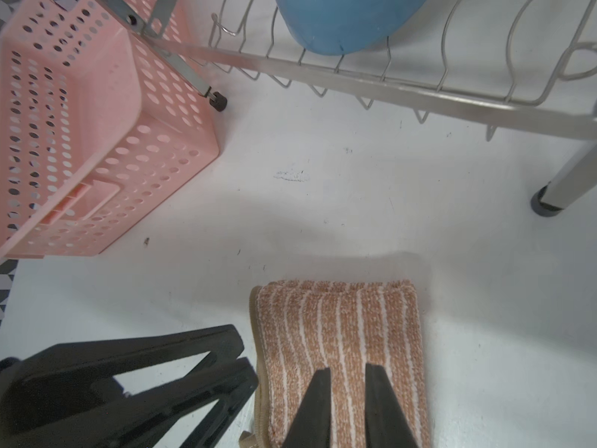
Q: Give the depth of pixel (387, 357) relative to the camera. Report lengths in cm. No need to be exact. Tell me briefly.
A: 15 centimeters or so.
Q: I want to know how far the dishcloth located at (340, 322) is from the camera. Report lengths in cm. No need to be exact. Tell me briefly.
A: Looks like 16 centimeters.
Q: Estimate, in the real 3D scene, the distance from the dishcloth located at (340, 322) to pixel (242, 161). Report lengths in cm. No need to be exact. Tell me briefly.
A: Around 17 centimeters.
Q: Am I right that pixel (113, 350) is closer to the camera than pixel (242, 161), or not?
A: Yes.
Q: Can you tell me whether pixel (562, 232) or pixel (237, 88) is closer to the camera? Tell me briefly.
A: Closer: pixel (562, 232)
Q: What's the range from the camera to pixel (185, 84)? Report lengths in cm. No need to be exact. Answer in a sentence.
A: I'd estimate 26 centimeters.
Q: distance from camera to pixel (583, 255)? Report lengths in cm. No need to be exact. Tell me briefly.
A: Approximately 12 centimeters.
